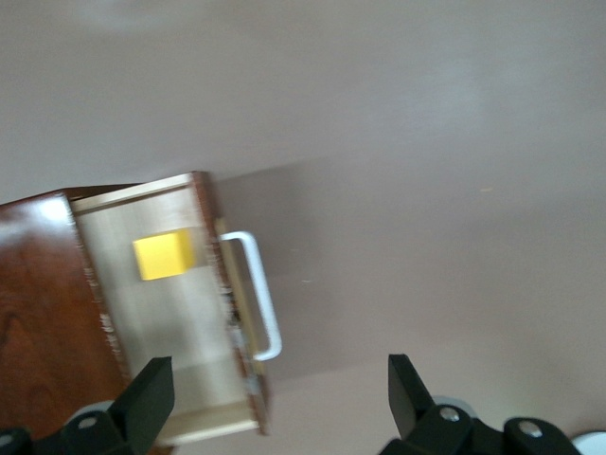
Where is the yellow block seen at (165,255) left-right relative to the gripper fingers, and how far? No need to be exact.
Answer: left 15 cm
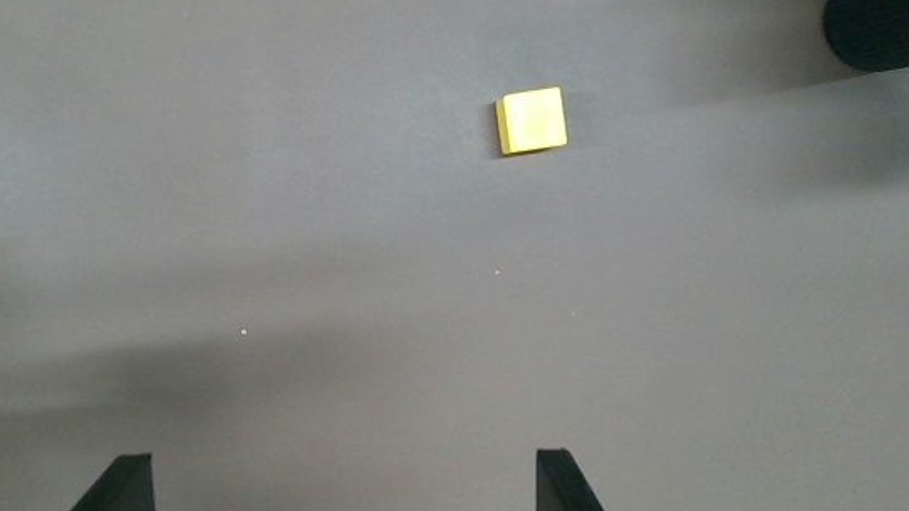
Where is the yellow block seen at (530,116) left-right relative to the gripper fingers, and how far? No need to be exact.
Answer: right 14 cm
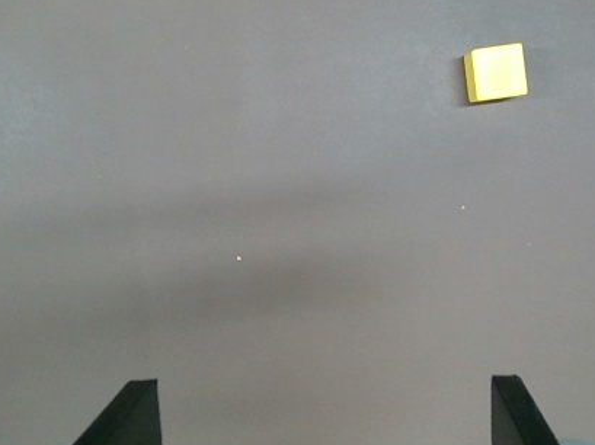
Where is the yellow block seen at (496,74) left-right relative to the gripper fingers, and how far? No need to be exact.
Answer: right 14 cm
